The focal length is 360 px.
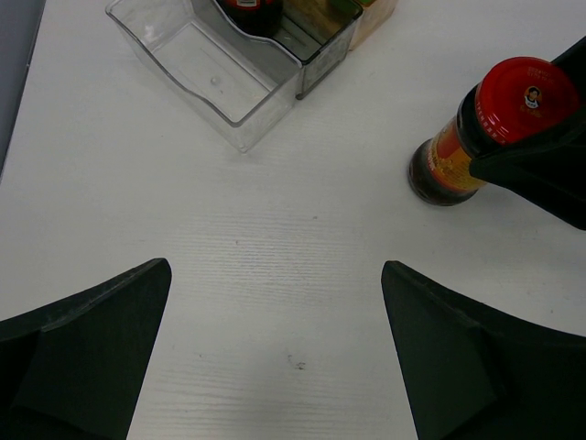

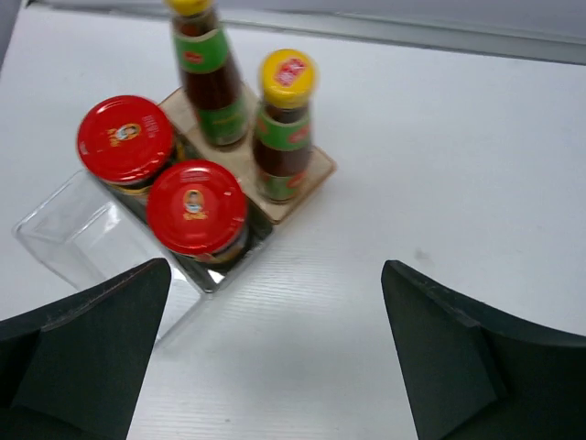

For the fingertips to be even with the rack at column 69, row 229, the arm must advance 14 cm.
